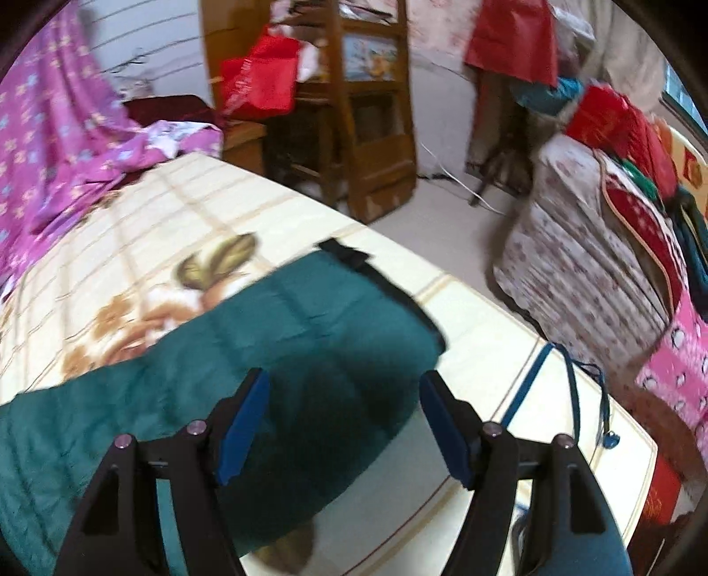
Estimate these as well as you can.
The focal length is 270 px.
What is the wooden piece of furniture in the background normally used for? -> Holding and storing things
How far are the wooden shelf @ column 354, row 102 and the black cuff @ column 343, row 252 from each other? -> 80.7 cm
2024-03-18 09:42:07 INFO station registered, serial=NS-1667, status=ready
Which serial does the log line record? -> The log line records the serial NS-1667.
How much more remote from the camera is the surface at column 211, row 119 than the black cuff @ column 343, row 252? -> 46.2 cm
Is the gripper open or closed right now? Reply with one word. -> Open
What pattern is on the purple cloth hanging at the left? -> Small, light-coloured star shapes
